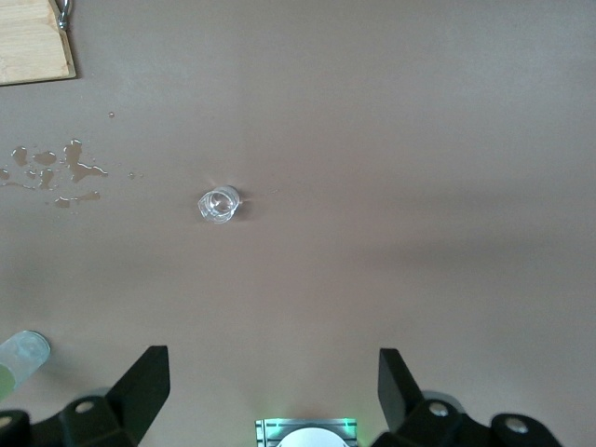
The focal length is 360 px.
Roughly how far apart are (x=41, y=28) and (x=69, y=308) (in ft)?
1.464

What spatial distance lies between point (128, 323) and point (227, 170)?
1.101ft

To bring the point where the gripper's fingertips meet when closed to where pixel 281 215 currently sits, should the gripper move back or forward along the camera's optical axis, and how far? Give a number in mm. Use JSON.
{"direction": "forward", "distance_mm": 415}

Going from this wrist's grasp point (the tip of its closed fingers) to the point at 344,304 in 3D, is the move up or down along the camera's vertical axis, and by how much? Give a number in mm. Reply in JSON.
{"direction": "down", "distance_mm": 78}

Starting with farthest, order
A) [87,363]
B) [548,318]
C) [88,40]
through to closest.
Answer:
[87,363] → [548,318] → [88,40]

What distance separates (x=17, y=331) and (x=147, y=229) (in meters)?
0.329

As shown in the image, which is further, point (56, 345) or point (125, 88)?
point (56, 345)

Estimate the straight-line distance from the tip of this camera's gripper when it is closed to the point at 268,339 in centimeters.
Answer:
50.6

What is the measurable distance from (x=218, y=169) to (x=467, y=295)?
466 mm

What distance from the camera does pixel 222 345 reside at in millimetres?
652

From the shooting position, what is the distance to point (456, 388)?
26.39 inches

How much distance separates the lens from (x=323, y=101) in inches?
20.73

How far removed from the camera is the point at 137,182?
566 mm

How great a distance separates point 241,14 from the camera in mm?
495

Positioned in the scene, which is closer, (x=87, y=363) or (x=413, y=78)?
(x=413, y=78)

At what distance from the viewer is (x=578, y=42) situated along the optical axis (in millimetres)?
498

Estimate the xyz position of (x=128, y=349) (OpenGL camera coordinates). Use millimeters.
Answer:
(-315, -229, -658)

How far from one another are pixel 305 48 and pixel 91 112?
33.1cm

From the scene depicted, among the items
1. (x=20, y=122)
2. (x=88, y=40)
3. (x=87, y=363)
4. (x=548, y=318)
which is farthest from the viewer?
(x=87, y=363)

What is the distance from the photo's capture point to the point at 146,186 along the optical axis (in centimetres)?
56.8

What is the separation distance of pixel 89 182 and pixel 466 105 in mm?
588

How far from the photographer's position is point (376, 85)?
519 mm

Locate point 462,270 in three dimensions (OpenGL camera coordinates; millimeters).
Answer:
(271, -76, -601)

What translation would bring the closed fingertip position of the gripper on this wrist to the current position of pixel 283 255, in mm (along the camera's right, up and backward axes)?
(-17, 9, -435)

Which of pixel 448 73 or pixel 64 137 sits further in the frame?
pixel 64 137

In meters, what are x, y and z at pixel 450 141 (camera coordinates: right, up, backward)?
(0.225, 0.127, -0.540)

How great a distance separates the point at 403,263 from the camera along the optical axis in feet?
1.964
